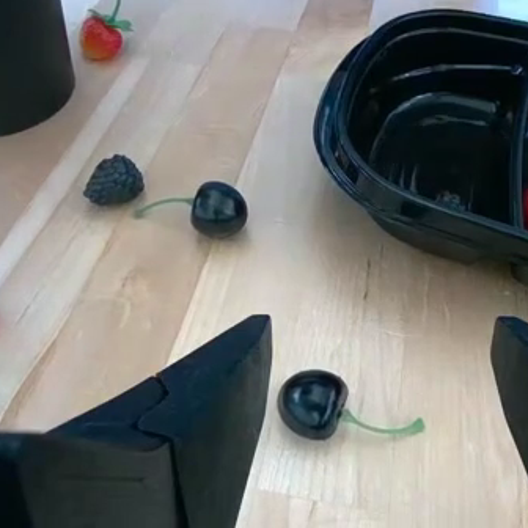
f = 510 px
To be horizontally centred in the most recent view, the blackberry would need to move right.
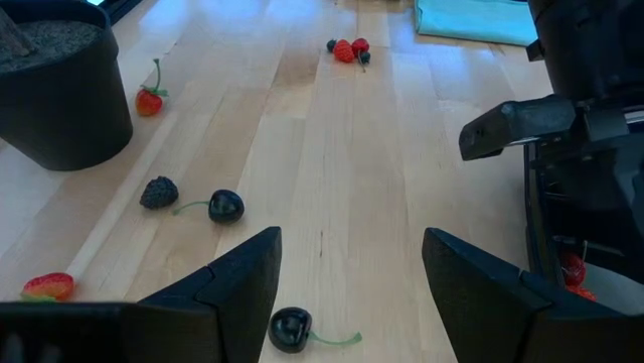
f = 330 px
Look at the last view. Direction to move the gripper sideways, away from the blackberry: right.
